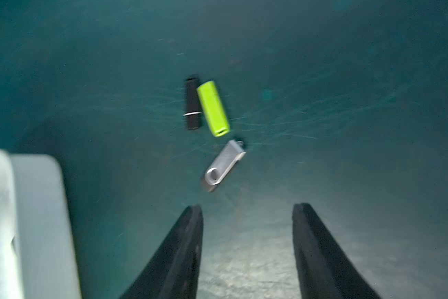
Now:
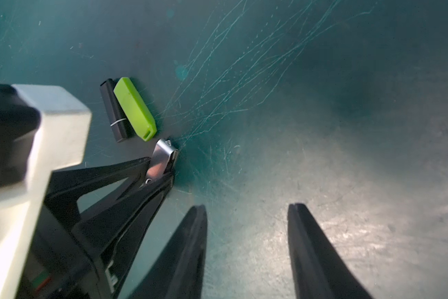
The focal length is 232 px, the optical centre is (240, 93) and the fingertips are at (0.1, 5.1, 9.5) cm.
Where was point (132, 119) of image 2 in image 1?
[211, 116]
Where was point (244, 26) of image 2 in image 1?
[330, 81]
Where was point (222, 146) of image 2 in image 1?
[286, 159]
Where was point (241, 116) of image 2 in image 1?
[309, 142]
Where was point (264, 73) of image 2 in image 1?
[337, 117]
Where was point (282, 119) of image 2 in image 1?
[342, 154]
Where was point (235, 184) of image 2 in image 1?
[289, 190]
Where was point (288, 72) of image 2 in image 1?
[355, 123]
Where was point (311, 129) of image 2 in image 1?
[363, 167]
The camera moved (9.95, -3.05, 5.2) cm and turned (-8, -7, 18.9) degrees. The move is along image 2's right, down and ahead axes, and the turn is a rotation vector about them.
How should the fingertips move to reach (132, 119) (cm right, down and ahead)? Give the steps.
Same point in image 1: (211, 116)
Lens distortion: small
Without the rotation = (211, 116) rotated by (8, 7, -18.9) degrees = (243, 87)
Parallax in x = 243 - 132 = 111 px
Pixels from centre = 243 - 240 = 3 px
Depth = (focal length * move right - pixels from centre * move ahead) / parallax = (232 * 9.95 - 3 * 5.2) / 111 = (2308.4 - 15.6) / 111 = 2292.8 / 111 = 20.7 cm
Right of the camera = (x - centre x) * depth / focal length = (132 - 240) * 20.7 / 232 = -9.6 cm
Down from the camera = (y - centre y) * depth / focal length = (119 - 93) * 20.7 / 232 = 2.3 cm
Offset = (right, down, depth) - fingertips = (-9.6, 2.3, 20.7) - (0.1, 5.1, 9.5) = (-9.7, -2.8, 11.2) cm
If I closed now, would that point be between the fingertips? no
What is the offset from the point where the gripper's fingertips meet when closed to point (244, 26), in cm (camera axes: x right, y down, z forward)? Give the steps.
Same point in image 1: (330, 81)
Lens distortion: small
Without the rotation = (330, 81) rotated by (8, 7, -18.9) degrees = (352, 11)
Parallax in x = 352 - 244 = 108 px
Pixels from centre = 352 - 240 = 112 px
Depth = (focal length * move right - pixels from centre * move ahead) / parallax = (232 * 9.95 - 112 * 5.2) / 108 = (2308.4 - 582.4) / 108 = 1726 / 108 = 16.0 cm
Right of the camera ≈ 0.3 cm
Down from the camera ≈ -4.3 cm
Offset = (right, down, depth) - fingertips = (0.3, -4.3, 16.0) - (0.1, 5.1, 9.5) = (0.2, -9.4, 6.5) cm
If I closed now, would that point be between the fingertips? no
